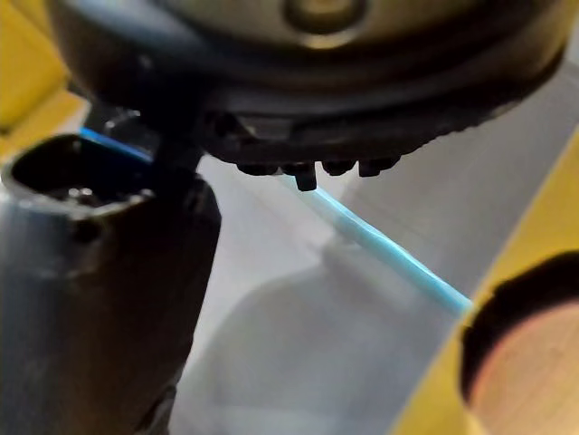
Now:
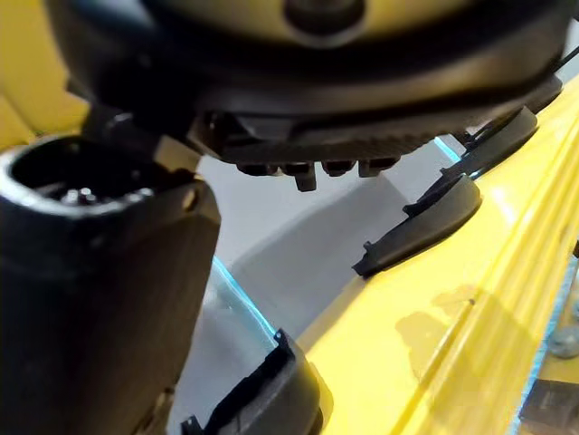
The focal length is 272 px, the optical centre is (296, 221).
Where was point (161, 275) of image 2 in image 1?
on the gripper
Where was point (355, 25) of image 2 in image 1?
on the gripper
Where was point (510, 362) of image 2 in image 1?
out of view
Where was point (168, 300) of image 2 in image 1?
on the gripper
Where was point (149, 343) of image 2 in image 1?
on the gripper
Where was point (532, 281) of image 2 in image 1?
out of view
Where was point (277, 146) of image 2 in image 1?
on the gripper
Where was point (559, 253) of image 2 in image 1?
out of view
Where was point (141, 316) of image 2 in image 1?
on the gripper
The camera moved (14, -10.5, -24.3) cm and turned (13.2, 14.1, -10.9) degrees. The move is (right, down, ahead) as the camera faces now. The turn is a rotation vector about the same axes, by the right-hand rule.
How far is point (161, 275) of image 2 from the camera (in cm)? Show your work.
Match in image 1: it moves with the camera, so can't triangulate
Depth ≈ 5.7 cm
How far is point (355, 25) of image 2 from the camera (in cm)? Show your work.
Match in image 1: it moves with the camera, so can't triangulate
Depth ≈ 4.2 cm
